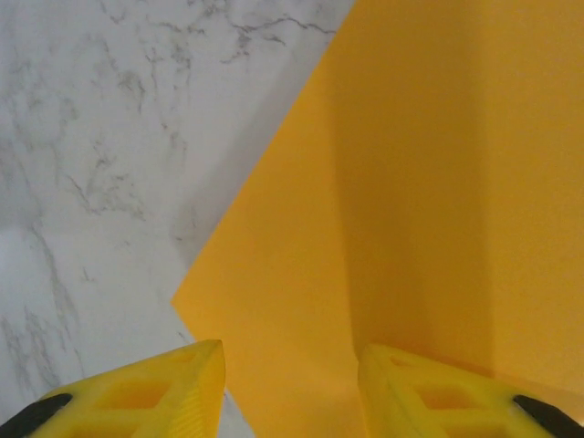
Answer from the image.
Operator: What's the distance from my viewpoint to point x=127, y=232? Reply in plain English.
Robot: Point x=127, y=232 appears at a camera distance of 0.166 m.
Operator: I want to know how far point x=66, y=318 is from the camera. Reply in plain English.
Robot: The depth of point x=66, y=318 is 0.209 m.
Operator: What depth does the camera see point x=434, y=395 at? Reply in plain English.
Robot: Judging by eye, point x=434, y=395 is 0.070 m from the camera.
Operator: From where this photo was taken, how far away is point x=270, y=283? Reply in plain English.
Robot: From the viewpoint of this photo, point x=270, y=283 is 0.107 m away.
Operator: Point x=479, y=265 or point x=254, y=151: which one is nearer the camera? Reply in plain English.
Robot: Of point x=479, y=265 and point x=254, y=151, the shallower in depth is point x=479, y=265.
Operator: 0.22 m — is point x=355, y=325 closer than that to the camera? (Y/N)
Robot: Y
